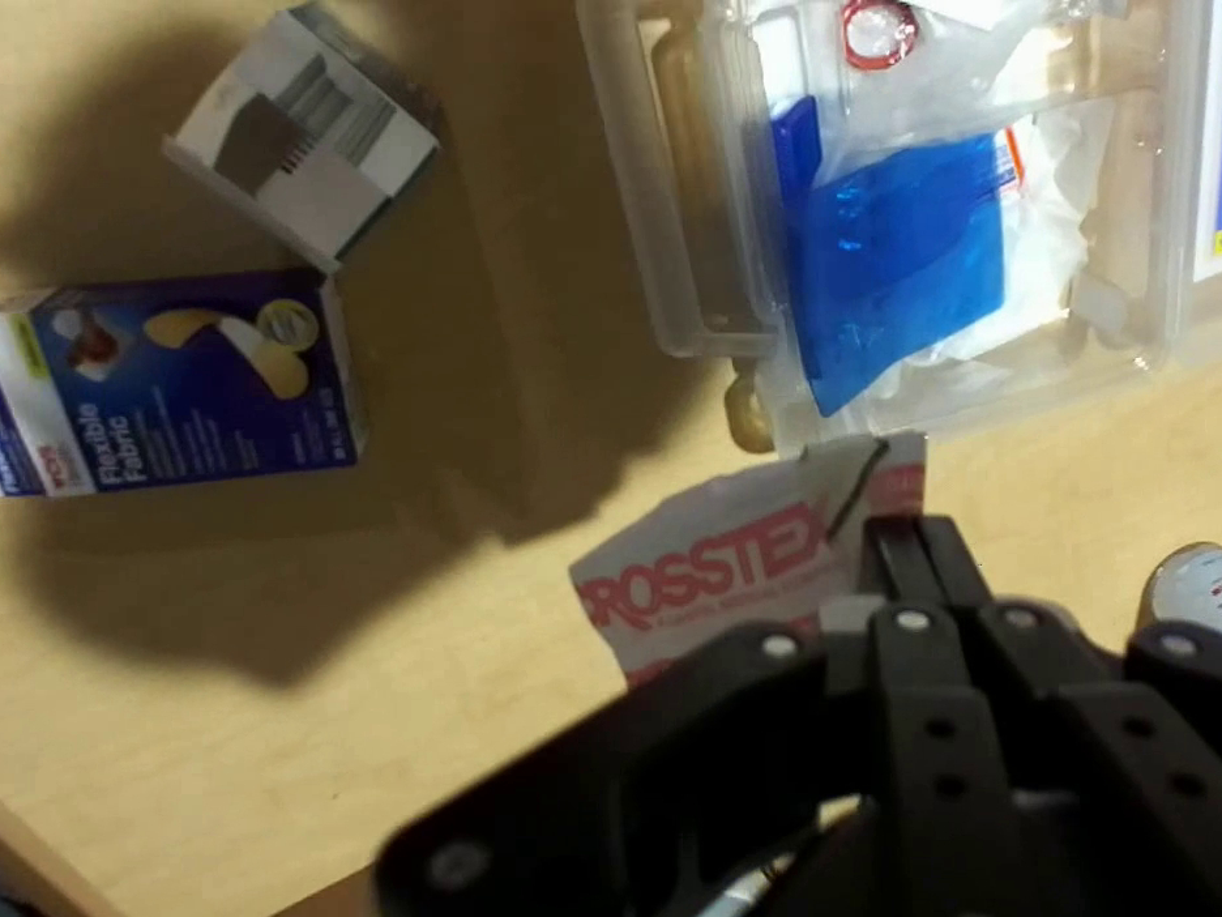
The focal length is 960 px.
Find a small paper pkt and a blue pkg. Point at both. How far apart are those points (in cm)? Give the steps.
Small paper pkt: at (725, 557), depth ≈ 17.9 cm
Blue pkg: at (902, 256), depth ≈ 38.2 cm
Offset across the image ≈ 12.3 cm
Depth offset = 38.2 - 17.9 = 20.3 cm
Straight-line distance = sqrt(offset across the image^2 + depth offset^2) = sqrt(12.3^2 + 20.3^2) = 23.7 cm
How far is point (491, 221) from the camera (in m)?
0.370
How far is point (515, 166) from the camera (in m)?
0.361
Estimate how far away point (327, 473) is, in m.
0.403
